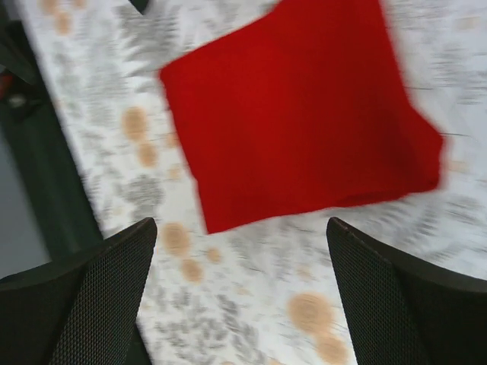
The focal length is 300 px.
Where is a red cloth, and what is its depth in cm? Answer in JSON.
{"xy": [297, 121], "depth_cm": 26.4}
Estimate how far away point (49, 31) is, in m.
0.398
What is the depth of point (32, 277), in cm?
7.6
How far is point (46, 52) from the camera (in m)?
0.405
